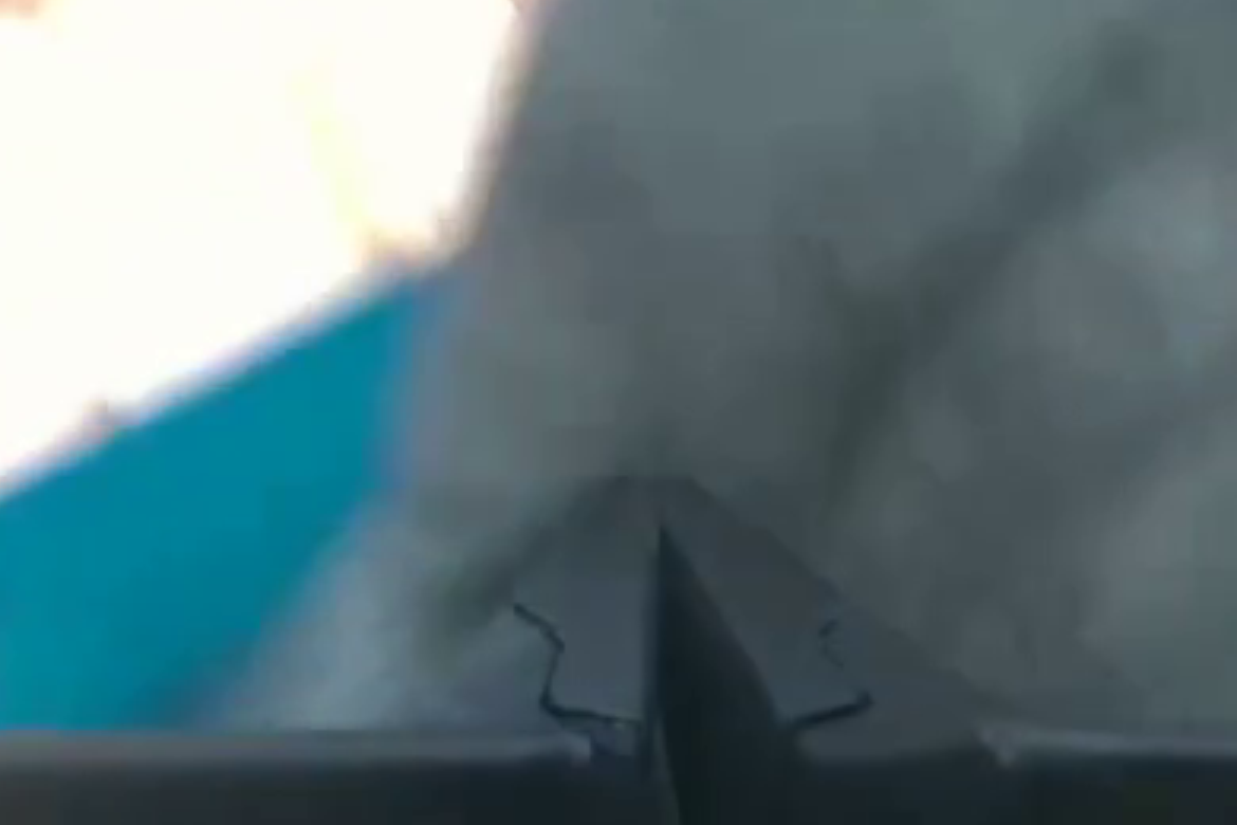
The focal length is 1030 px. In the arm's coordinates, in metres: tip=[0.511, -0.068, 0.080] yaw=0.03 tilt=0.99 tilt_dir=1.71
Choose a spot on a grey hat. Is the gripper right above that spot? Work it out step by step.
Grey hat: at (1073, 242)
Spot straight below the gripper: (656, 519)
Error right in the image ≈ 0.051 m
Error up in the image ≈ 0.030 m
Image right, in the arm's axes = (cos(yaw), sin(yaw)) = (cos(0.03), sin(0.03)) = (1.000, 0.030)
Image up, in the arm's axes = (-sin(yaw), cos(yaw)) = (-0.030, 1.000)
Move = error right × image right + error up × image up = 0.051 × (1.000, 0.030) + 0.030 × (-0.030, 1.000) = (0.050, 0.032) m
New position = tip + move = (0.511, -0.068) + (0.050, 0.032) = (0.561, -0.036) m
Distance to move = √(0.050² + 0.032²) = 0.059 m
Lined up (within 0.02 m)? 0.059 ≥ 0.02, so no
